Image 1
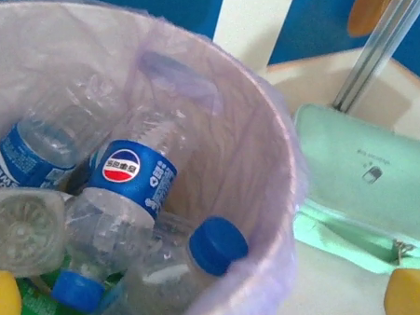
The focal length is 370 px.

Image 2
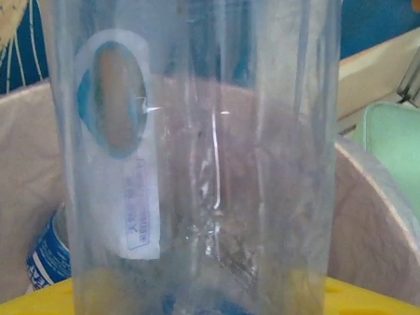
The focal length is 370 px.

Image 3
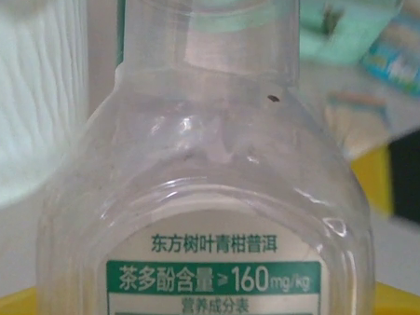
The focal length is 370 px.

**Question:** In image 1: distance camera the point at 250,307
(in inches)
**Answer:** The point at 250,307 sits about 6.0in away.

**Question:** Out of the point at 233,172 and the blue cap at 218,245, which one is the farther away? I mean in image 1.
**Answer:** the point at 233,172

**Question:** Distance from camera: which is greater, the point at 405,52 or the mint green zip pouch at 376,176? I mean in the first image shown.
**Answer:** the point at 405,52

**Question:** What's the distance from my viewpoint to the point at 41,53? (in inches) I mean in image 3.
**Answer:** About 7.7in.

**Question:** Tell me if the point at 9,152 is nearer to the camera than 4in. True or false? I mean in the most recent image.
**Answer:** False.

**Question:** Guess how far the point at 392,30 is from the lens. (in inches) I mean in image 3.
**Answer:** It's about 21.0in away.

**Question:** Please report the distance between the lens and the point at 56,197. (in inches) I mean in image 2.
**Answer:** About 10.9in from the camera.

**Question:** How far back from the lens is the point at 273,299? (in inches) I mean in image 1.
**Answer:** Approximately 6.5in.

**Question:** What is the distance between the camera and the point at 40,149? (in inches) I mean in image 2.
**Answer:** About 9.5in.

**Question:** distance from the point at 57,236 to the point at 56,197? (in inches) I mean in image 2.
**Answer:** I'd say 1.5in.

